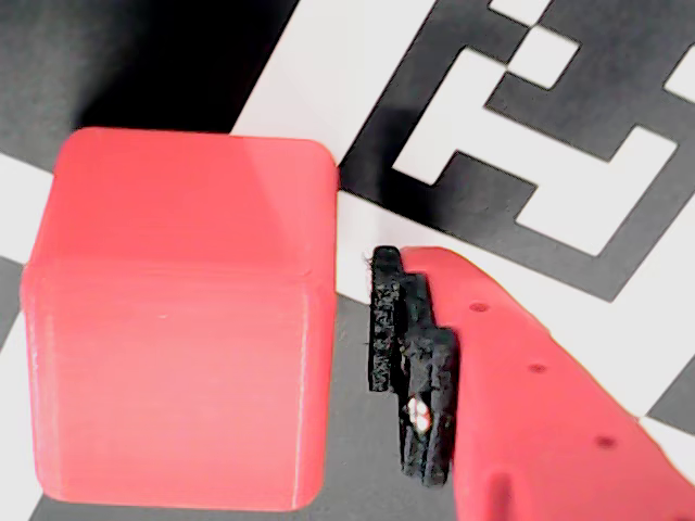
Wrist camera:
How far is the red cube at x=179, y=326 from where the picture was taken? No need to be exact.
Approximately 0.10 m.
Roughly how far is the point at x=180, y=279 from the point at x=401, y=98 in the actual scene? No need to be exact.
Approximately 0.06 m.
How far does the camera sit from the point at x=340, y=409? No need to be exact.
Approximately 0.17 m.
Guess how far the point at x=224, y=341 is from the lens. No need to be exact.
Approximately 0.11 m.
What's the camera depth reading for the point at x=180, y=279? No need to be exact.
Approximately 0.10 m.
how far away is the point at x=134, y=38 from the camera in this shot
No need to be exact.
Approximately 0.13 m.
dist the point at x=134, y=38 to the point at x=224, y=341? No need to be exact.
Approximately 0.06 m.
